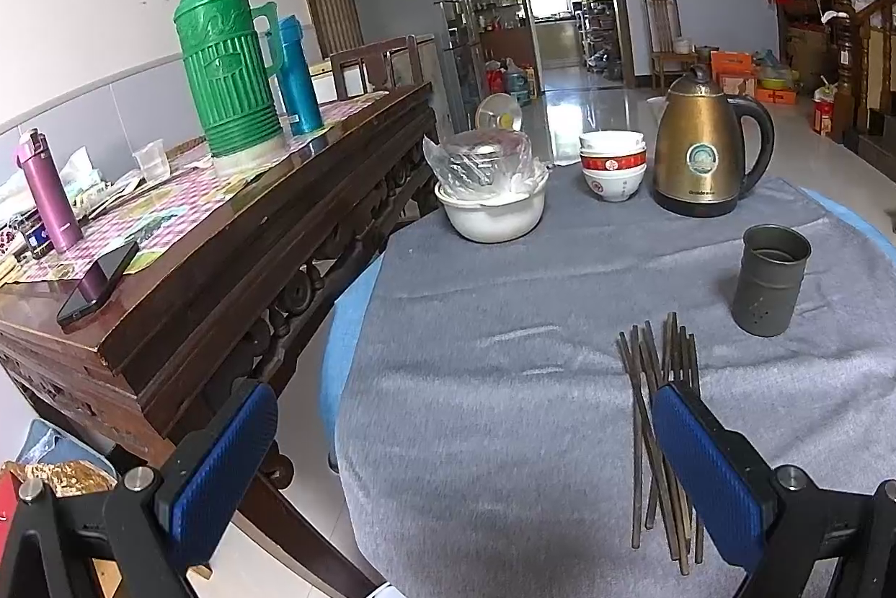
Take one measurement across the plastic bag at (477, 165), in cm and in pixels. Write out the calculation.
Real size ≈ 15.1 cm
Opposite edges: (434, 172), (533, 157)
Apparent size = sqrt((533 - 434)^2 + (172 - 157)^2) = 100 px
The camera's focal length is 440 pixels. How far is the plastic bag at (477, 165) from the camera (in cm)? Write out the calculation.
Distance = focal length * real size / apparent size = 440 * 15.1 / 100 = 66.4 cm
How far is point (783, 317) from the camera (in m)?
0.381
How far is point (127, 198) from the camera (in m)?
0.698
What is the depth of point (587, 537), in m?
0.276
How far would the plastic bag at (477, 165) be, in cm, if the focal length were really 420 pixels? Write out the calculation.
Distance = focal length * real size / apparent size = 420 * 15.1 / 100 = 63.4 cm
